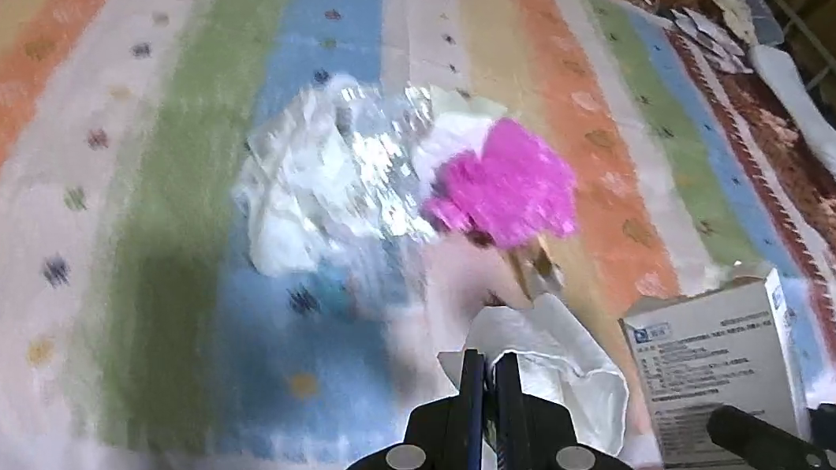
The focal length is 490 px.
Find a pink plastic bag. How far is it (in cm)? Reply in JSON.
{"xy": [509, 192], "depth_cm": 36.2}
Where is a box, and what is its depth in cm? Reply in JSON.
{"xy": [714, 348], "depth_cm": 17.9}
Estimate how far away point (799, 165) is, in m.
0.861
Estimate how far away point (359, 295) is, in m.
0.337
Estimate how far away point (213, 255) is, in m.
0.302
